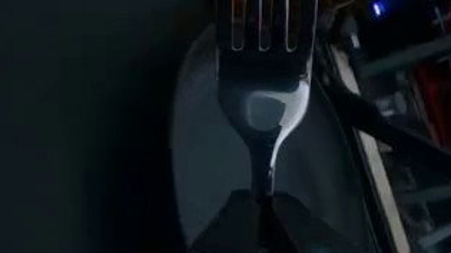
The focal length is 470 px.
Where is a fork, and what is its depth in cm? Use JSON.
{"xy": [265, 53], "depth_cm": 11.2}
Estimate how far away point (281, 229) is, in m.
0.084
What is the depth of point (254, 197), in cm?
10.0
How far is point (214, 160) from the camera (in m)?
0.286
